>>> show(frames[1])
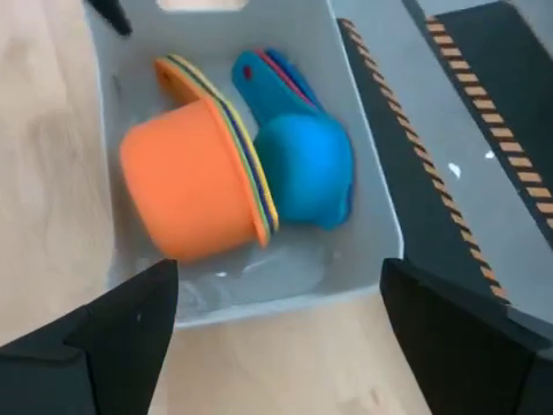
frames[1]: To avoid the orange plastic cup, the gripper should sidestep right.
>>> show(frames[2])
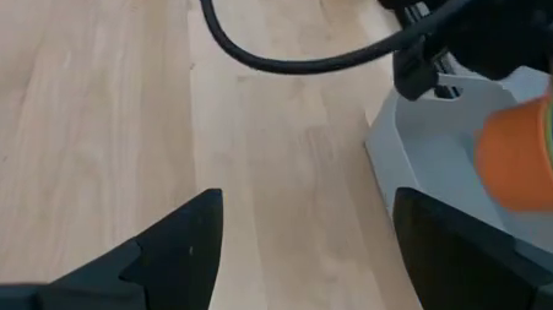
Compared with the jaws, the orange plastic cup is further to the right in the image.
